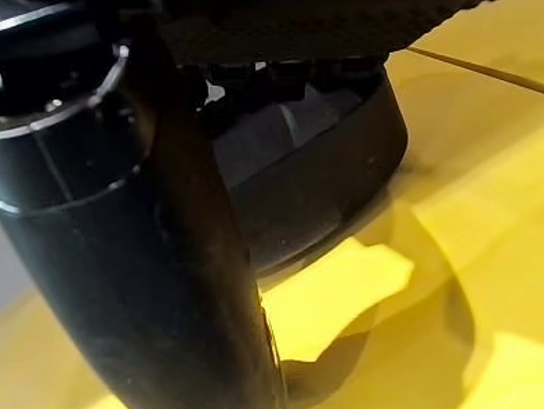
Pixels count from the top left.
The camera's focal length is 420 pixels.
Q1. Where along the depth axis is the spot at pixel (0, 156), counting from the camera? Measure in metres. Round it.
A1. 0.06 m.

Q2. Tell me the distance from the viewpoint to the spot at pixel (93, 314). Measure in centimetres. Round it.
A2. 7 cm.

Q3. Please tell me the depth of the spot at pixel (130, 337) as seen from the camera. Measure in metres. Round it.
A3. 0.07 m.

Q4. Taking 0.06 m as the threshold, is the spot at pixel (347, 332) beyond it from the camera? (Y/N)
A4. Y.

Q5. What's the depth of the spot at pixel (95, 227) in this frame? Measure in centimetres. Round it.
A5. 6 cm.

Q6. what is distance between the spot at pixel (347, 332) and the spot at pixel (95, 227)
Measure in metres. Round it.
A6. 0.09 m.

